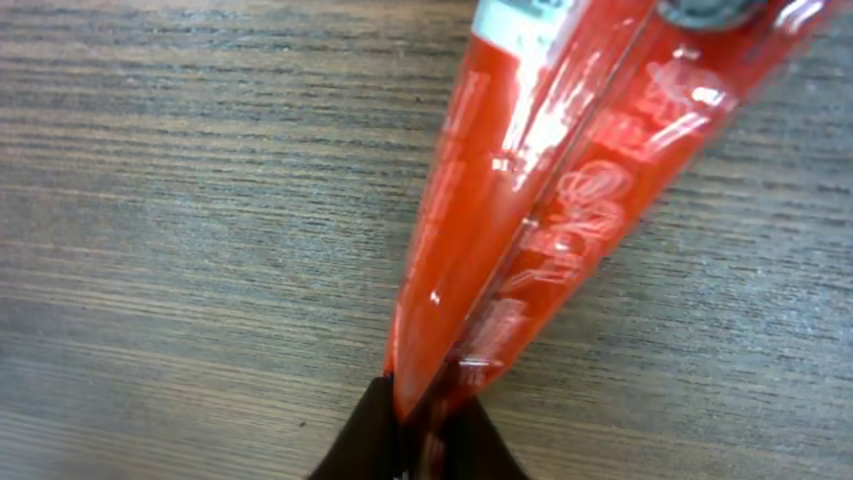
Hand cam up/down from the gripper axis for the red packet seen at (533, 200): up
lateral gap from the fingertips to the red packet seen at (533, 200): 1.7cm to the right
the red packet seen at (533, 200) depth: 6.3cm
